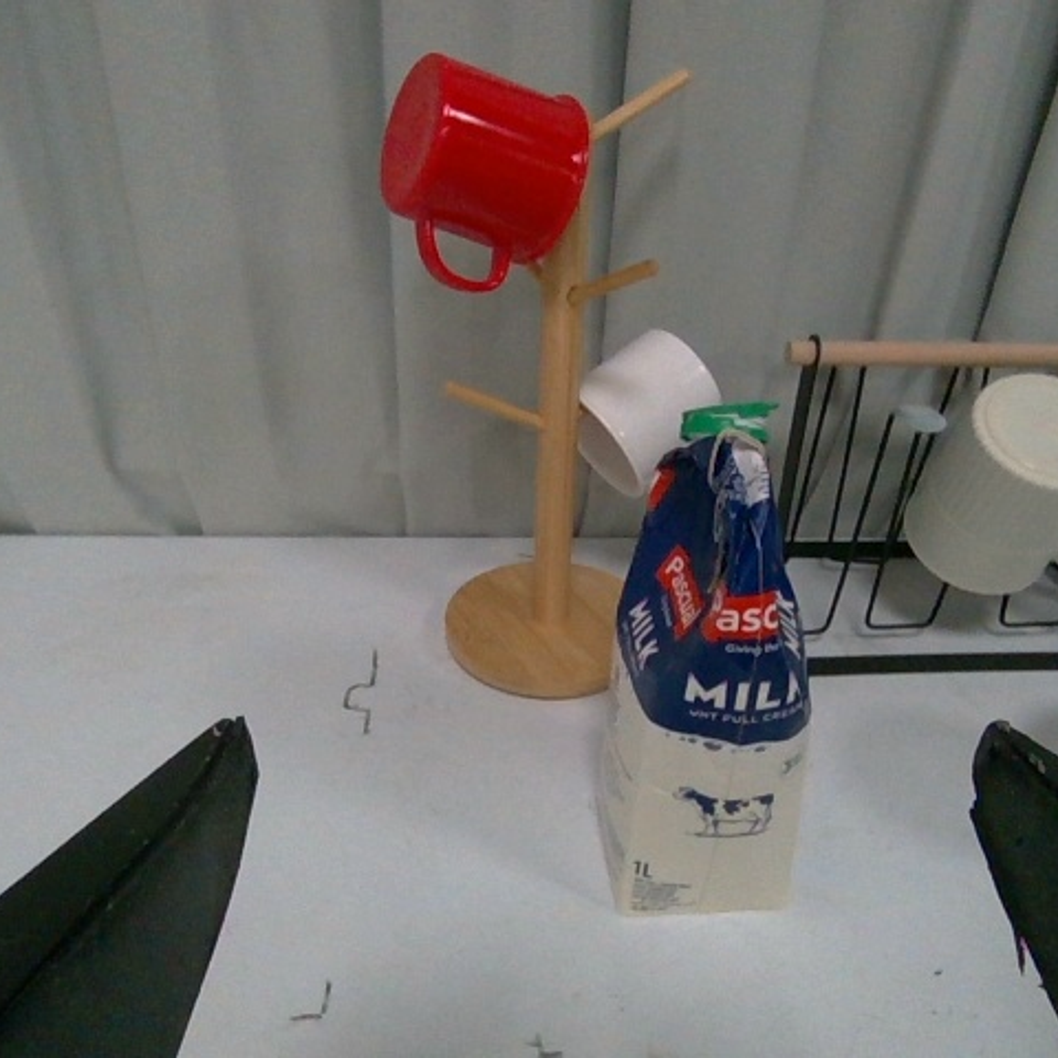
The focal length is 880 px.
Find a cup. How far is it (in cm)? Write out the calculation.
Location: (486, 155)
Opposite edges: (381, 149), (572, 212)
Apparent size = √((572 - 381)² + (212 - 149)²) = 201 px
Real size ≈ 8.9 cm
Depth = focal length × real size / apparent size = 880 × 8.9 / 201 = 39.0 cm
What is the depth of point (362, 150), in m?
0.476
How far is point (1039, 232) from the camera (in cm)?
50.5
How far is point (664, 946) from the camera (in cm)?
36.2
